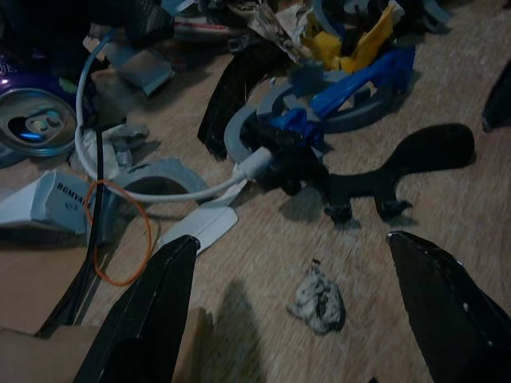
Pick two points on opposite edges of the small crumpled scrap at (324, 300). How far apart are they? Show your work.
Actual span ≈ 2.0 cm
Opposite edges: (298, 287), (344, 311)
Span in the image = √((344 − 298)² + (311 − 287)²) = 52 px
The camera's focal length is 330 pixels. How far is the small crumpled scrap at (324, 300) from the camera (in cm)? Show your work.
Distance from the camera = focal length × actual span / span in the image = 330 × 2.0 / 52 = 12.7 cm
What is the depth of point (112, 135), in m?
0.195
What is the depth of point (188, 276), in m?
0.091
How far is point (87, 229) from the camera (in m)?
0.167
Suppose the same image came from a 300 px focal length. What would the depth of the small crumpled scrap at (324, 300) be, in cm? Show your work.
Distance from the camera = focal length × actual span / span in the image = 300 × 2.0 / 52 = 11.5 cm
